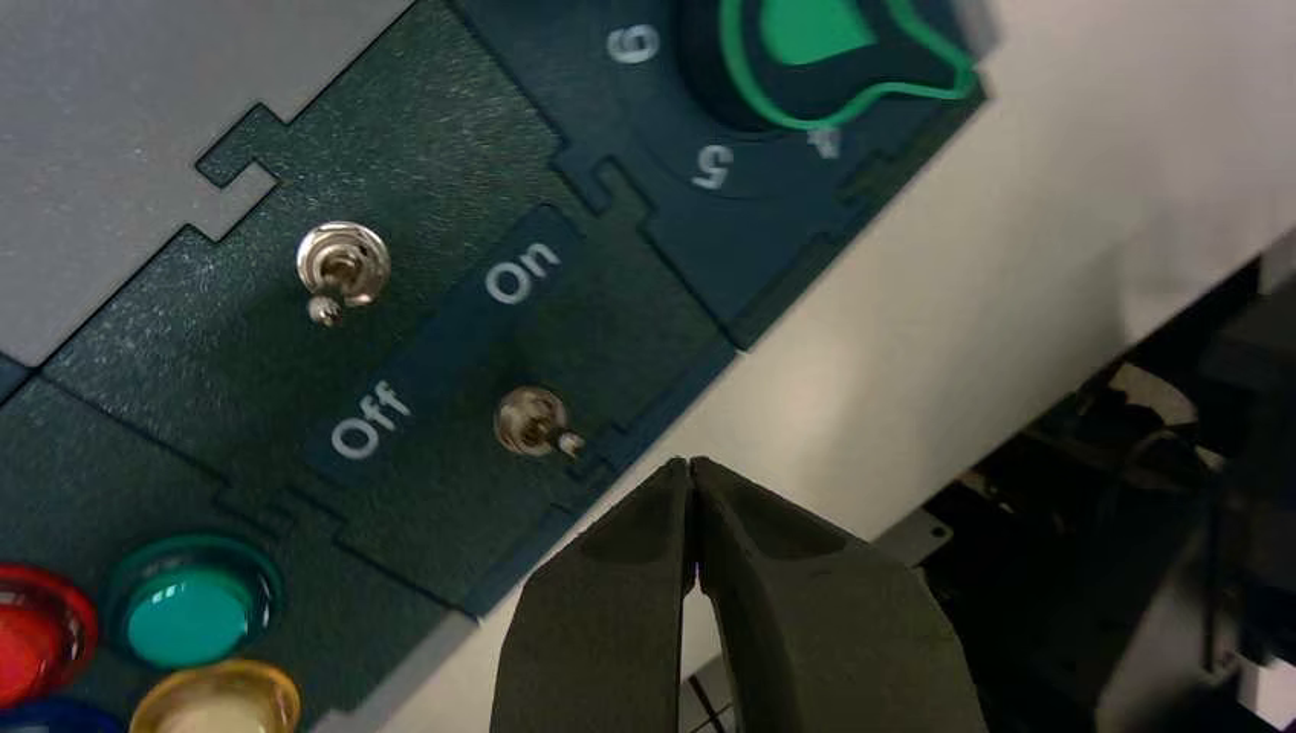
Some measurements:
* **the bottom switch @ (x=532, y=423) width estimate:** 0.017 m.
* **the twin toggle @ (x=340, y=268) width across:** 0.017 m.
* **estimated depth of the bottom switch @ (x=532, y=423):** 0.157 m.
* **the twin toggle @ (x=340, y=268) to the dark blue panel @ (x=199, y=358) dist:** 0.032 m.
